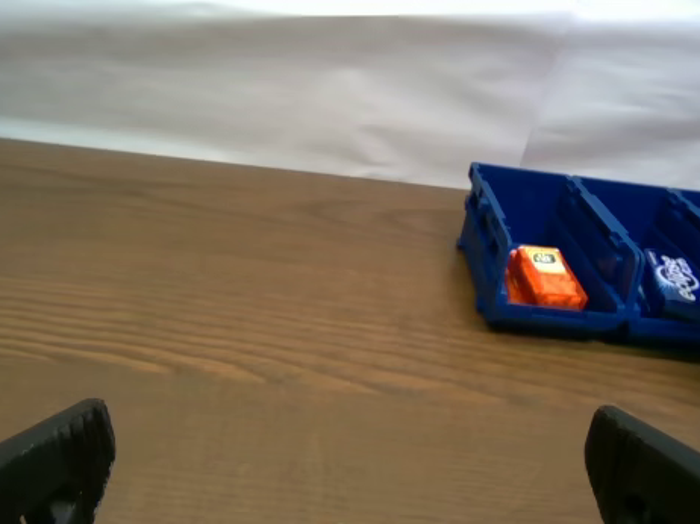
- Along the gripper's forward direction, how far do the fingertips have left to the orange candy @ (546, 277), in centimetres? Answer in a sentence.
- In the pointing direction, the distance still to close between the jaws and the orange candy @ (546, 277) is 26.5 cm.
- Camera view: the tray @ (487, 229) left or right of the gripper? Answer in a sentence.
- The side of the gripper that the tray @ (487, 229) is on is the right.
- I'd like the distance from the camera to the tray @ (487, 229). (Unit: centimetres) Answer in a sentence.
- Measured from the camera, the tray @ (487, 229) is 40.9 cm away.
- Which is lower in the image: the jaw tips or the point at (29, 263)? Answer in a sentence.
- The jaw tips are lower in the image.
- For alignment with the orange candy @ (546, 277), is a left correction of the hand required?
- Nope
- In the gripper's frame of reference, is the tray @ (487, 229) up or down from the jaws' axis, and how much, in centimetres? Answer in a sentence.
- In the gripper's own frame, the vertical correction needed to align with the tray @ (487, 229) is 9.1 cm down.
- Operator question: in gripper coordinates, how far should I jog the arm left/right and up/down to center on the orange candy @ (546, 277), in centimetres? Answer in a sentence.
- Aligning the claw with the orange candy @ (546, 277) in the gripper's own frame takes 14.1 cm to the right and 11.1 cm down.
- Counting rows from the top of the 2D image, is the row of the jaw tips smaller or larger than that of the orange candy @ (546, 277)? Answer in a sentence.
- The row number is larger for the jaw tips.
